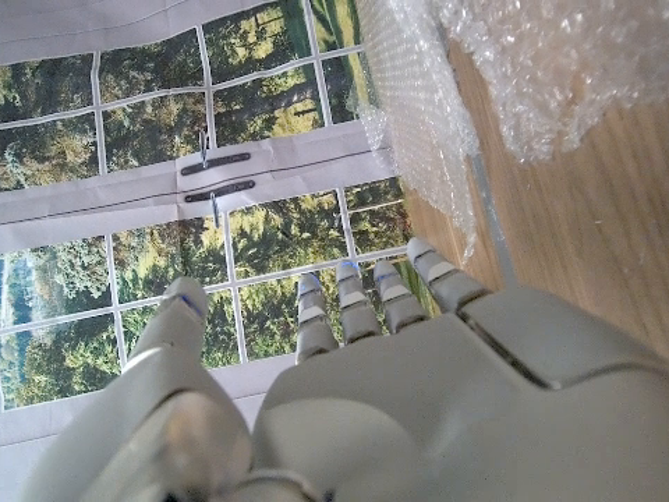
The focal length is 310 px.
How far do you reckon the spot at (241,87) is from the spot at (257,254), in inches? 11.0
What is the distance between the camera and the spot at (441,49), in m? 0.213
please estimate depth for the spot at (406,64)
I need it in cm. 32.6
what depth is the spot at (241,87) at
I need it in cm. 55.0
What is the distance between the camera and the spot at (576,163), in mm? 149
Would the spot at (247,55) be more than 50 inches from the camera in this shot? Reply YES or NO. NO
